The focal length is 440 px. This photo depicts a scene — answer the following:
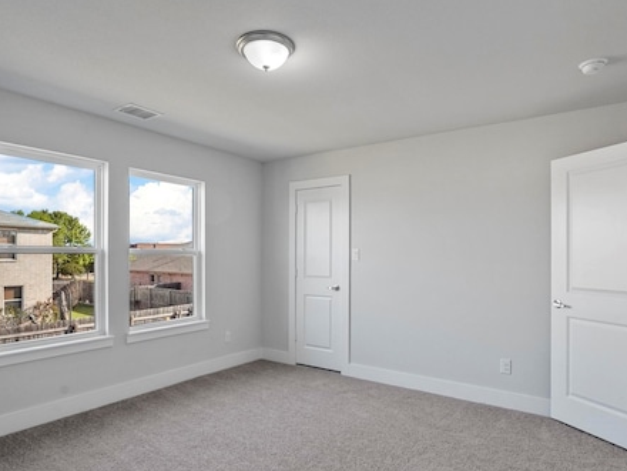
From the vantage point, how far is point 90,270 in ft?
12.4

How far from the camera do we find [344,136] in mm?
4344

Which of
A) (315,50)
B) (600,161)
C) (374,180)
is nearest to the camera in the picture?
(315,50)

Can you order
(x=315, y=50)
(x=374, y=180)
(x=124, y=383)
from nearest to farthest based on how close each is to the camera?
(x=315, y=50)
(x=124, y=383)
(x=374, y=180)

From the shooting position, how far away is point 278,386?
4281 mm

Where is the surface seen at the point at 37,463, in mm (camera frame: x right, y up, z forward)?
(-1688, -1392, 2662)

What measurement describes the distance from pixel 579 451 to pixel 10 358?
393 centimetres

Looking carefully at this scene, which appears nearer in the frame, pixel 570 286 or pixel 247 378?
pixel 570 286

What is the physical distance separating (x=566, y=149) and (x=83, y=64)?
356cm

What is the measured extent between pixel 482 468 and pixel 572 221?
1898 mm

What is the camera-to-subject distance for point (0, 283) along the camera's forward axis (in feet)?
10.4

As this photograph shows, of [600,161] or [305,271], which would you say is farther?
[305,271]

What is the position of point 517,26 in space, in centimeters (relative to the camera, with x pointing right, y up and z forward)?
(102, 104, 226)

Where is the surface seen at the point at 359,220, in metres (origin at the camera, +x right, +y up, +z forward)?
(0.49, 0.16, 4.72)

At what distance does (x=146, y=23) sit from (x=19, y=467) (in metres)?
2.64

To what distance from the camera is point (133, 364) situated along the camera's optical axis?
13.1 ft

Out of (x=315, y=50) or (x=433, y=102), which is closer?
(x=315, y=50)

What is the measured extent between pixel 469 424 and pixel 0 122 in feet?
13.3

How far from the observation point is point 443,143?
13.8 ft

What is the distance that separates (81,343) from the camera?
357cm

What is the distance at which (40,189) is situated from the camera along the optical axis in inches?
135

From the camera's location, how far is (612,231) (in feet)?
10.1

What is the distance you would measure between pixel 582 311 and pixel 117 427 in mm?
3513
